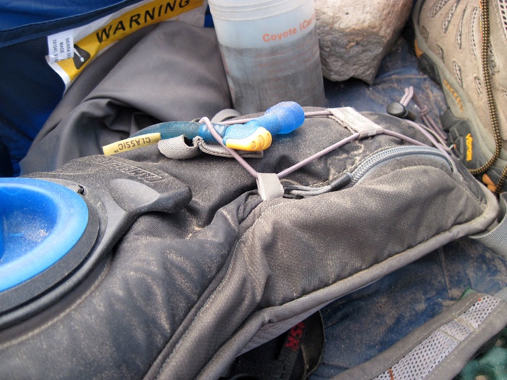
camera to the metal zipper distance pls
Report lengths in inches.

About 20 inches.

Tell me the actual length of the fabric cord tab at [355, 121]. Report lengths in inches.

About 2 inches.

